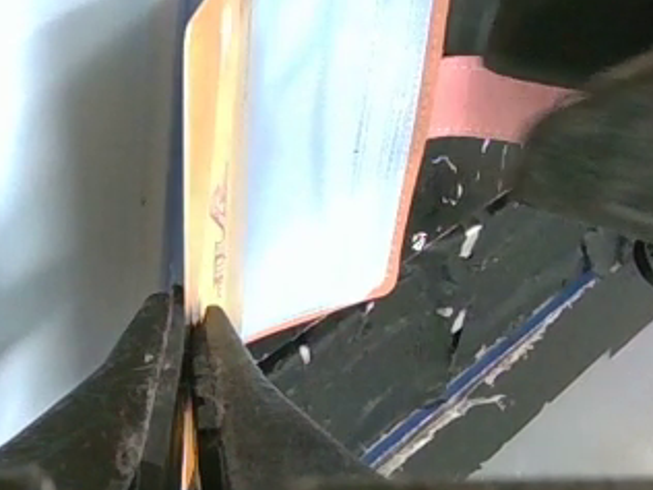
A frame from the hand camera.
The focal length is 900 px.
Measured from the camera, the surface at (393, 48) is 20.2 centimeters away.
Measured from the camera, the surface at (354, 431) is 28.4 centimeters away.
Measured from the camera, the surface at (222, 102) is 15.3 centimeters away.
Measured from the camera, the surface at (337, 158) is 20.2 centimeters away.
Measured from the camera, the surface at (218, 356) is 11.2 centimeters away.
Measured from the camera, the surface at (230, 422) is 9.1 centimeters away.
